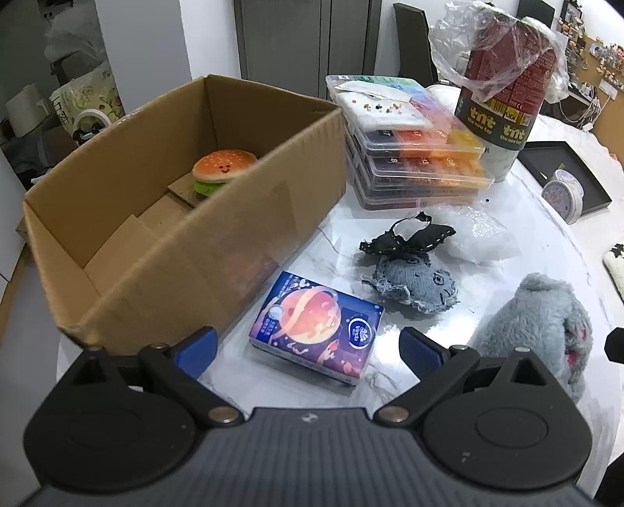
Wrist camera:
The spot at (472, 160) has a depth from the camera of 0.238 metres.
From the viewpoint of this photo, the spot at (414, 296) is 0.183 metres away.
Relative to the camera, the spot at (425, 307) sits at a depth of 0.175 metres.
The camera sees the spot at (163, 67) at a depth of 0.595 metres.
A string stretched from the spot at (93, 359) to the spot at (425, 307) would measure 0.179 metres.
From the lens, the spot at (100, 75) is about 0.579 metres away.
As far as I can tell, the spot at (93, 359) is 0.073 metres from the camera.
